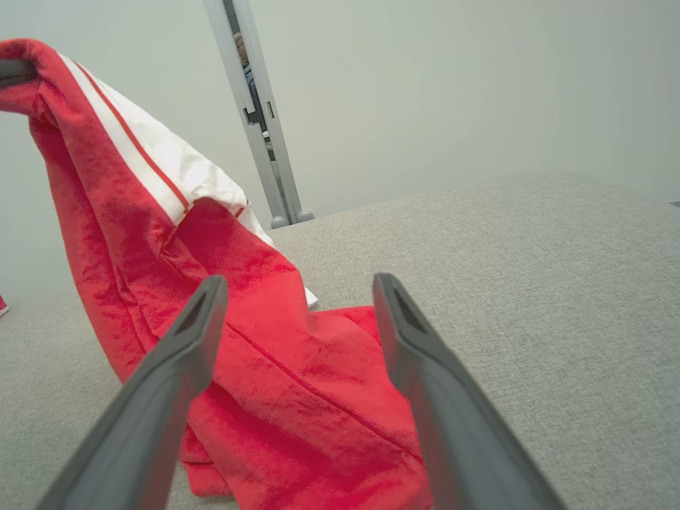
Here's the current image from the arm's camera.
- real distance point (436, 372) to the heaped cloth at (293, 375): 6 inches
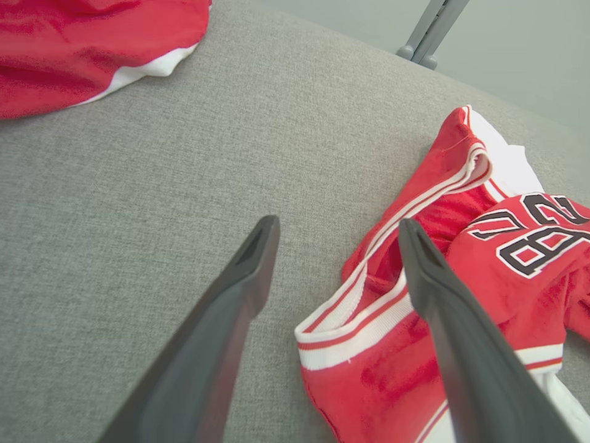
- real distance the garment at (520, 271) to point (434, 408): 4 inches
